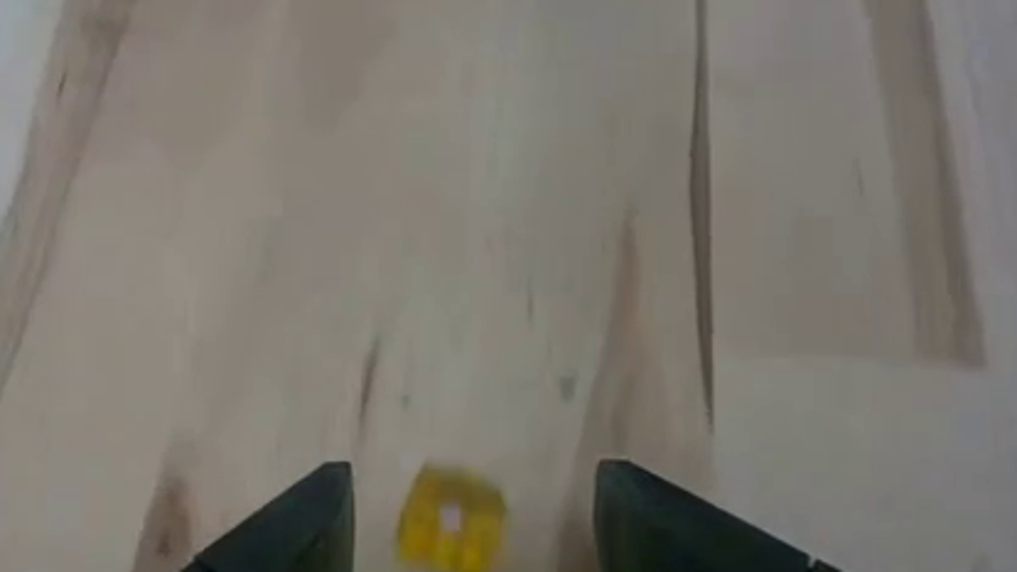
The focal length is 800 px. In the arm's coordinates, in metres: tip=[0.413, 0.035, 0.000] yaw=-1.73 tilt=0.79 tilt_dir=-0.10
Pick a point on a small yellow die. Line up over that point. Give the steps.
Small yellow die: pixel (450, 524)
Where the gripper would land: (479, 513)
Offset right in the picture ~ -0.004 m
Offset up in the picture ~ -0.002 m
Picture right, in the arm's axes = (cos(yaw), sin(yaw)) = (cos(-1.73), sin(-1.73)) = (-0.159, -0.987)
Picture up, in the arm's axes = (-sin(yaw), cos(yaw)) = (0.987, -0.159)
Move = offset right * picture right + offset up * picture up = -0.004 * (-0.159, -0.987) + (-0.002) * (0.987, -0.159) = (-0.001, 0.004) m
New position = tip + move = (0.413, 0.035) + (-0.001, 0.004) = (0.412, 0.039) m
Length of the move = sqrt((-0.001)**2 + 0.004**2) = 0.004 m
Lined up to begin with (within 0.02 m)? 0.004 < 0.02, so yes
